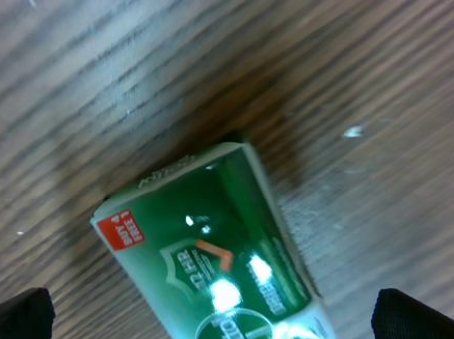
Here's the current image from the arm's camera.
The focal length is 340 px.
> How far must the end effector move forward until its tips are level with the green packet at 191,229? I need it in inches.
0.5
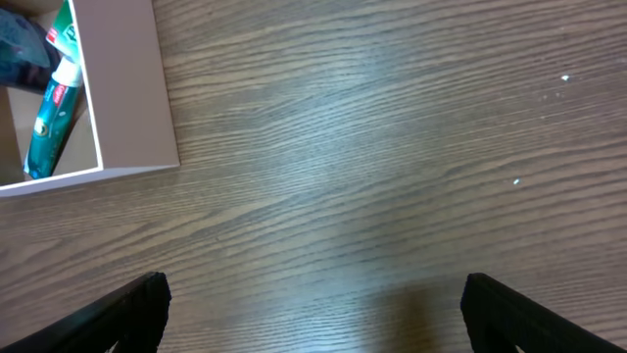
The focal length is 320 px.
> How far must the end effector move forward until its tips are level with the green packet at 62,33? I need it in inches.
9.9
